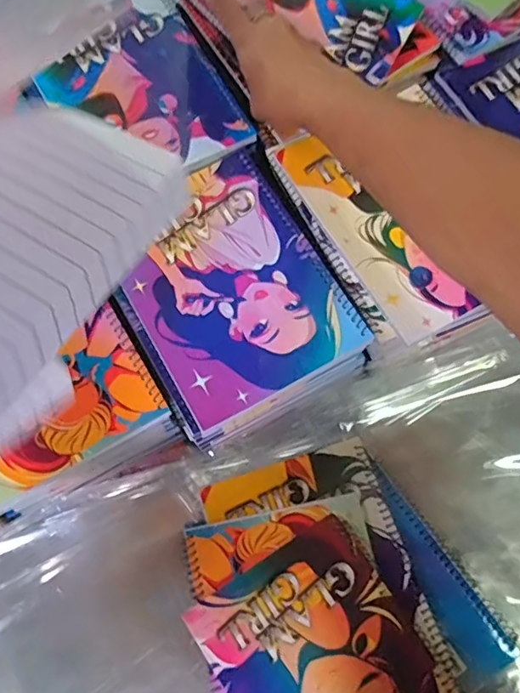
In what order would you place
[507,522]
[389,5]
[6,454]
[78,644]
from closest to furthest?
[6,454], [78,644], [507,522], [389,5]

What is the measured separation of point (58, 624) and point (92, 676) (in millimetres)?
49

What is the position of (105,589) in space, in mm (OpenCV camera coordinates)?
(-127, 201, 422)

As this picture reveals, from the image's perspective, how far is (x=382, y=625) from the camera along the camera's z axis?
1.304 feet

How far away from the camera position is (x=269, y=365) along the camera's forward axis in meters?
0.401

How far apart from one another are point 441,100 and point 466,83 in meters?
0.031

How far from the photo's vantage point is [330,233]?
440 millimetres

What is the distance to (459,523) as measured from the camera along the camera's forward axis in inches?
18.19

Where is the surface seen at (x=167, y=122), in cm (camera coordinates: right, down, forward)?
(-8.0, -19.2, 47.8)

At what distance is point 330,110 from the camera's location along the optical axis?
1.193 ft

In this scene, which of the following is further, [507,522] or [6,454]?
[507,522]

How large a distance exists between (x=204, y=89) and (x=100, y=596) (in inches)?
17.38

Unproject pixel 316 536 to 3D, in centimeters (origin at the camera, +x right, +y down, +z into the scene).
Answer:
(4.5, 15.2, 42.0)

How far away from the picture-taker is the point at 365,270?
1.408 feet

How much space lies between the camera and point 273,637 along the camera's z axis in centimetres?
39.5

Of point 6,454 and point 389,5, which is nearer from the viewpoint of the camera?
point 6,454

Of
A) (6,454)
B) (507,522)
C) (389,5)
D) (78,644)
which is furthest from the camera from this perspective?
(389,5)

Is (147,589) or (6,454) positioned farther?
(147,589)

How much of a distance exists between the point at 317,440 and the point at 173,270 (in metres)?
0.188

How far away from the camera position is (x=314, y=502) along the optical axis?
0.440 metres

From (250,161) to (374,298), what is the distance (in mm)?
157

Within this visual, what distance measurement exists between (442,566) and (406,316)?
0.209 meters

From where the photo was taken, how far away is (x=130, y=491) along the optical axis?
43.9 cm
